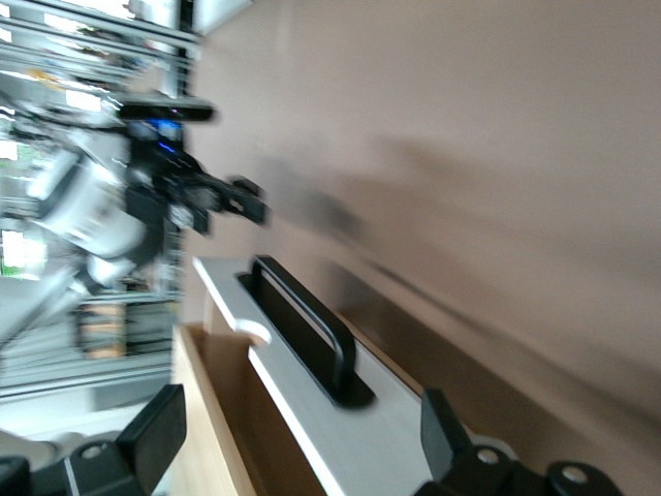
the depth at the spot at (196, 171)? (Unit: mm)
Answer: 437 millimeters
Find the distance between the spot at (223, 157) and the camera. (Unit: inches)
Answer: 37.9 inches
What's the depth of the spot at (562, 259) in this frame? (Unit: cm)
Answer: 27.6 centimeters
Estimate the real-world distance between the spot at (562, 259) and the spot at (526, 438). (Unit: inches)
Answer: 5.5 inches
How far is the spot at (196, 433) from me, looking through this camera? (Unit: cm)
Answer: 34.5 centimeters
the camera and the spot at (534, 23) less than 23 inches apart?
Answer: yep
